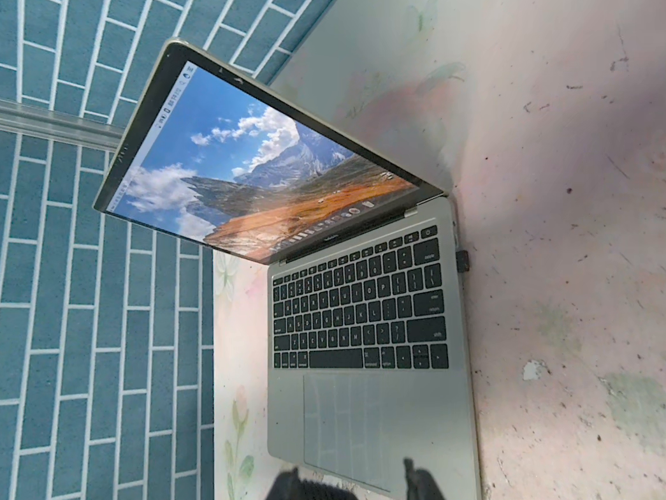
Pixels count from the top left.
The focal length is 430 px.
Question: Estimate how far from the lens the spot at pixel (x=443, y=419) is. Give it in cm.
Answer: Around 31.3 cm.

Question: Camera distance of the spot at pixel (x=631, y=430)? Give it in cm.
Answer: Estimated at 22.1 cm.

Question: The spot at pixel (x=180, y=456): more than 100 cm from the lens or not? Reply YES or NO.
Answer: NO.

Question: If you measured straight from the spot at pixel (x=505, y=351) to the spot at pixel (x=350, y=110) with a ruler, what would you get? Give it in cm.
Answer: Estimated: 27.9 cm.

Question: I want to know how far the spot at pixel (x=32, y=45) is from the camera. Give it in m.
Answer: Roughly 0.571 m.

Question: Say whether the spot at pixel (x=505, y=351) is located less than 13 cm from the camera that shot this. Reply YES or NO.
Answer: NO.

